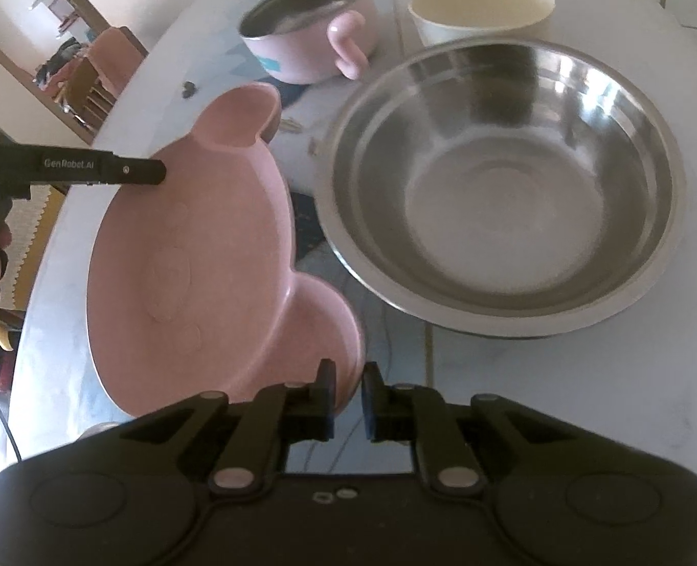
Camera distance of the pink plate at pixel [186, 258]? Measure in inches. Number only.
8.4
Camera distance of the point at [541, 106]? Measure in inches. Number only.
8.0
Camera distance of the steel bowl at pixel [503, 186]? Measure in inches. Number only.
8.4
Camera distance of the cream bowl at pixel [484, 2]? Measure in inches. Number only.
9.5
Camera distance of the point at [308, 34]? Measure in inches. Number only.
9.7
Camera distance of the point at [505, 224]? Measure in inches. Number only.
8.0
